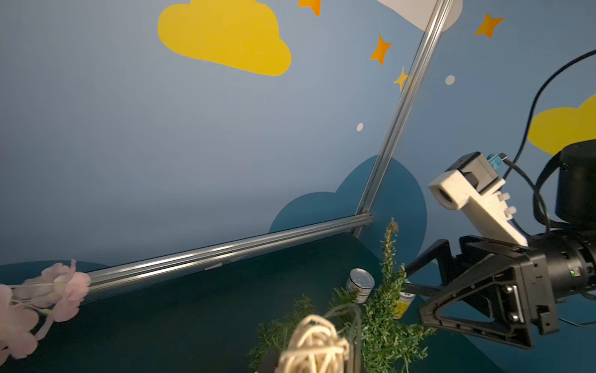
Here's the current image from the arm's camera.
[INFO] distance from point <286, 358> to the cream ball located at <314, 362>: 0.9 cm
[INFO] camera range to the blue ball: not in this picture
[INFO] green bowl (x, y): not in view
